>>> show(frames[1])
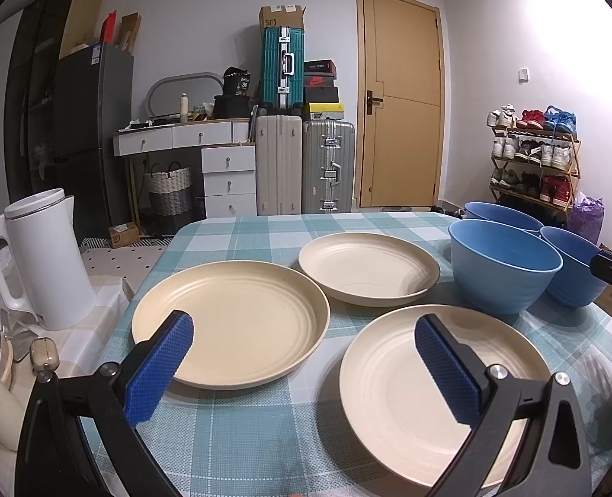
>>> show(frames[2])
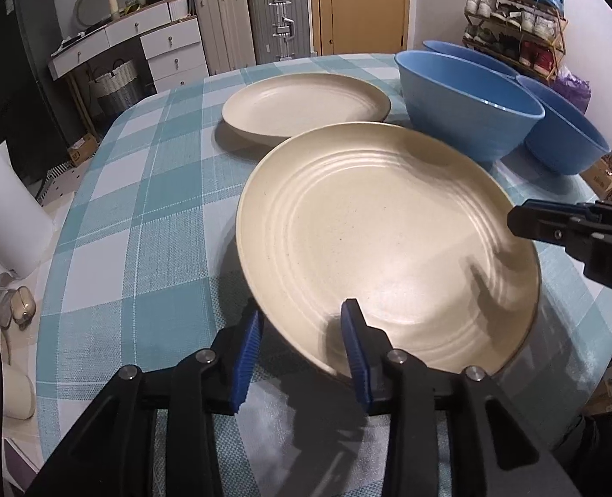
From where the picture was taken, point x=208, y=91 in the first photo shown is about 1.99 metres away.
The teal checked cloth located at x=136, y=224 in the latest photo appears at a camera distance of 0.24 metres.
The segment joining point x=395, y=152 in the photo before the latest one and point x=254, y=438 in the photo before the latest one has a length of 3.05 metres.
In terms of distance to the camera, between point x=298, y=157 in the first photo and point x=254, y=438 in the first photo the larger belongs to point x=298, y=157 in the first photo.
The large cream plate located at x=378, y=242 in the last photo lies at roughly 0.19 metres from the camera.
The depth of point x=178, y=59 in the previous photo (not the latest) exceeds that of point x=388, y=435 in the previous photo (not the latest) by 1.66 metres.
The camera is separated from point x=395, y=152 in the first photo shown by 2.75 metres.
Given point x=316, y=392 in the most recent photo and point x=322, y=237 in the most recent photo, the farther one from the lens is point x=322, y=237 in the most recent photo.
